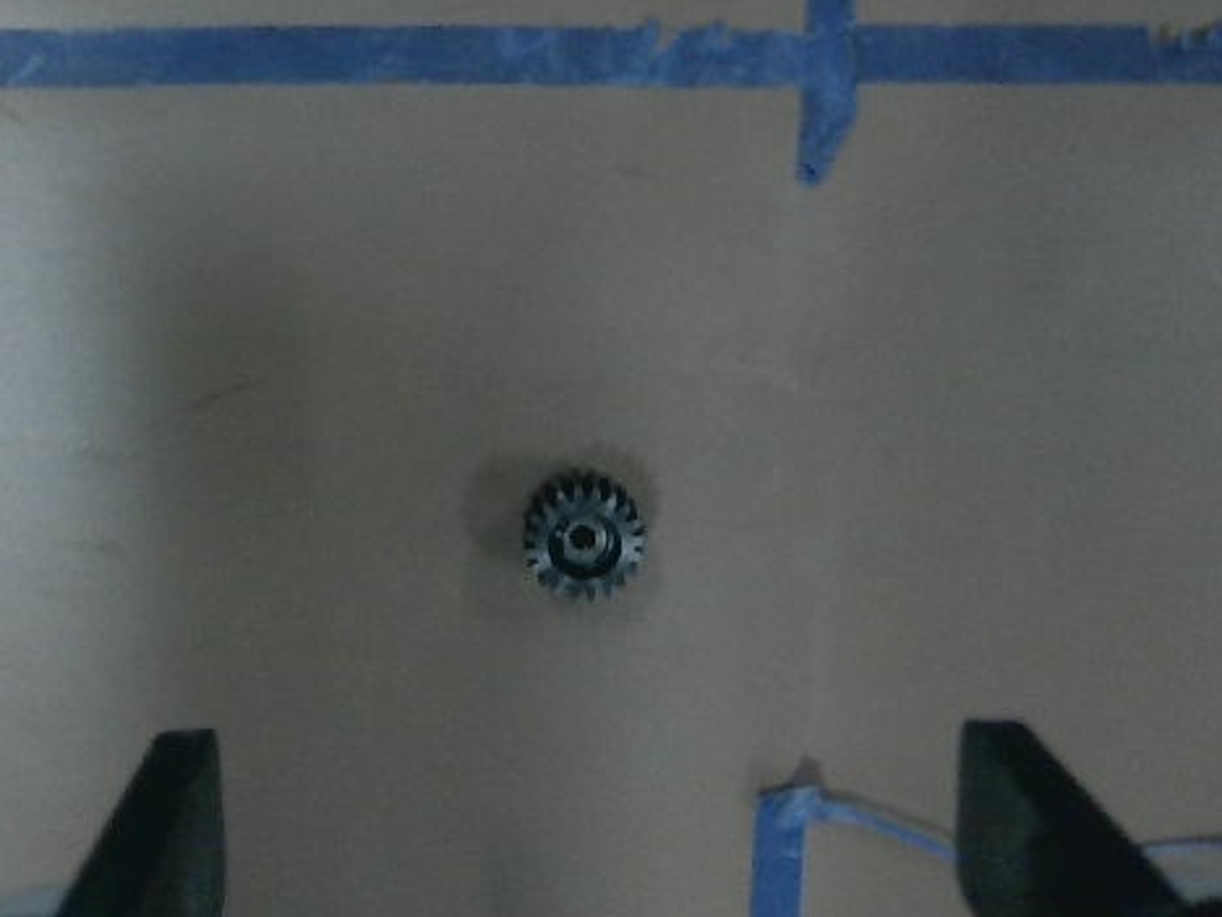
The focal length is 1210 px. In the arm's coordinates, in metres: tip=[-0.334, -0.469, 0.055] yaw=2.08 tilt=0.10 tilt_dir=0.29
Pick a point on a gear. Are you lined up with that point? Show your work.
Gear: pixel (580, 539)
Going straight down, the gripper lands at: (562, 561)
Error right in the picture ≈ 0.003 m
Error up in the picture ≈ 0.004 m
Picture right, in the arm's axes = (cos(yaw), sin(yaw)) = (cos(2.08), sin(2.08)) = (-0.487, 0.873)
Picture up, in the arm's axes = (-sin(yaw), cos(yaw)) = (-0.873, -0.487)
Move = error right · picture right + error up · picture up = 0.003 · (-0.487, 0.873) + 0.004 · (-0.873, -0.487) = (-0.005, 0.001) m
Target = tip + move = (-0.334, -0.469) + (-0.005, 0.001) = (-0.339, -0.468) m
Distance to move = √((-0.005)² + 0.001²) = 0.005 m
Lined up (within 0.02 m)? 0.005 < 0.02, so yes
